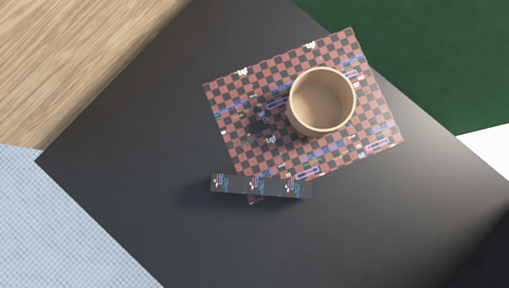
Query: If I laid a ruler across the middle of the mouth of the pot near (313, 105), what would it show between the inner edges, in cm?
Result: 14 centimetres
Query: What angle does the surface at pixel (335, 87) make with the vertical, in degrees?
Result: 3°
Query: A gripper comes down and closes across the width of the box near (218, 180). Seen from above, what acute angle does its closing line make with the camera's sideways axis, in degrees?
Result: 84°
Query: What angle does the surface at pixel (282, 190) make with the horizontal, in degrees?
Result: 0°
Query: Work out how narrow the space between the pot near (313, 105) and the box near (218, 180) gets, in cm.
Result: 11 centimetres
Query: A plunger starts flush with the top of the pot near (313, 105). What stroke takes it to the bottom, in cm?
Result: 9 centimetres
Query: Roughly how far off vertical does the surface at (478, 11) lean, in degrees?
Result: 0°
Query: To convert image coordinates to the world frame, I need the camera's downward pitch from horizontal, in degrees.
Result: 83°
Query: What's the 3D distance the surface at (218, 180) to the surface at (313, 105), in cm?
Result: 31 centimetres
